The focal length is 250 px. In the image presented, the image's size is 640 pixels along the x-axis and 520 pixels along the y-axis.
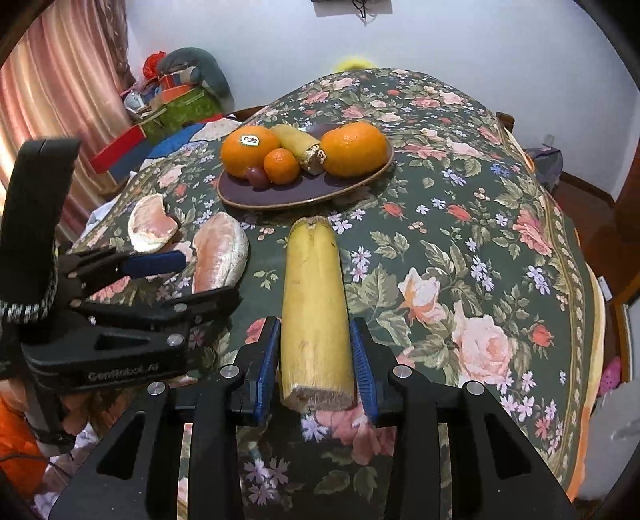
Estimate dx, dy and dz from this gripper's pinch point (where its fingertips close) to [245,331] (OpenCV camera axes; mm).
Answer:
(-42, 4, 16)

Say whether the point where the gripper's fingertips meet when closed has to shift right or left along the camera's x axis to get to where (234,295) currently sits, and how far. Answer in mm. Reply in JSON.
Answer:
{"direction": "left", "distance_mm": 52}

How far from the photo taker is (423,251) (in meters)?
0.160

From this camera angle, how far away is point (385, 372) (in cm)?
7.8

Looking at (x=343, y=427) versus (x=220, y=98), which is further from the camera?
(x=220, y=98)

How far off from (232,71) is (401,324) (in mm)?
1816

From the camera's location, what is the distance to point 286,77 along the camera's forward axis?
3.946 ft

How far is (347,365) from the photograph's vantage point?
98 millimetres

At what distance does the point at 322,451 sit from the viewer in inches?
3.76

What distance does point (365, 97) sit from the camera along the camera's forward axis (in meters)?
0.431

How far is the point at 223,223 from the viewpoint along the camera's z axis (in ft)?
0.617

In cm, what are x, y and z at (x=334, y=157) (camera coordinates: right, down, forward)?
(1.8, -9.2, 19.6)

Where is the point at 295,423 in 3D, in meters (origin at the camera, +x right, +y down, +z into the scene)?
(-0.009, 0.079, 0.106)

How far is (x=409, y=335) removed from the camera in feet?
0.422

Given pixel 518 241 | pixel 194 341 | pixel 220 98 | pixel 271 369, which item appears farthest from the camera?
pixel 220 98

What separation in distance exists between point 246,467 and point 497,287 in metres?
0.199

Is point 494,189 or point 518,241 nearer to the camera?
point 518,241

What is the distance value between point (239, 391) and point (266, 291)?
0.096 m

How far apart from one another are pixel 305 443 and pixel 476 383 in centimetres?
8.3

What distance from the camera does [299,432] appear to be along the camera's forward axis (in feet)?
0.338

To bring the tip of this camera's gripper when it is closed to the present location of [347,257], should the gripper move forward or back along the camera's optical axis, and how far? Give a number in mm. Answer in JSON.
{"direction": "forward", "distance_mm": 39}

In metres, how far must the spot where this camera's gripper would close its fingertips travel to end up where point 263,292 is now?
0.052

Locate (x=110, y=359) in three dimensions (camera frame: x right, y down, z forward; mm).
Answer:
(-79, 37, 67)

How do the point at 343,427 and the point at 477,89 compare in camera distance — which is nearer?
the point at 343,427

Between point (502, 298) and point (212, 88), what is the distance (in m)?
1.825

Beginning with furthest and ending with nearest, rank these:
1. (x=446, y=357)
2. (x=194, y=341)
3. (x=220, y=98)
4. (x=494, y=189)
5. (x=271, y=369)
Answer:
1. (x=220, y=98)
2. (x=494, y=189)
3. (x=194, y=341)
4. (x=446, y=357)
5. (x=271, y=369)

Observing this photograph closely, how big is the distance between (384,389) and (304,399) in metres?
0.039
